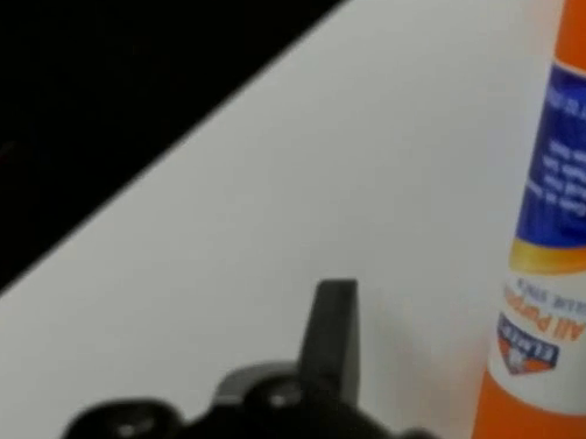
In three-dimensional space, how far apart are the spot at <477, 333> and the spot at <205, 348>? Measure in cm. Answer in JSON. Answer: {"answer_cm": 5.7}
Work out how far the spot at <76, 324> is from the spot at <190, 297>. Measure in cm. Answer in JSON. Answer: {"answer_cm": 2.5}
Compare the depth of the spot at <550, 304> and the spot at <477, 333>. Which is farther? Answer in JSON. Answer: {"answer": "spot at <477, 333>"}
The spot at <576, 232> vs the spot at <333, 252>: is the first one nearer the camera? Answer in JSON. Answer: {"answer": true}
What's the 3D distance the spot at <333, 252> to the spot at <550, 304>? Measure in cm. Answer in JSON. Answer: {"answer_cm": 4.8}
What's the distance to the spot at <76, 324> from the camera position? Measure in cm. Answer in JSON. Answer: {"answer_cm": 18.7}
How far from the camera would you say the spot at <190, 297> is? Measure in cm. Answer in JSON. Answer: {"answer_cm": 18.0}
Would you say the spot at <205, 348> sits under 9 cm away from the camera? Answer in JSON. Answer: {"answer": false}
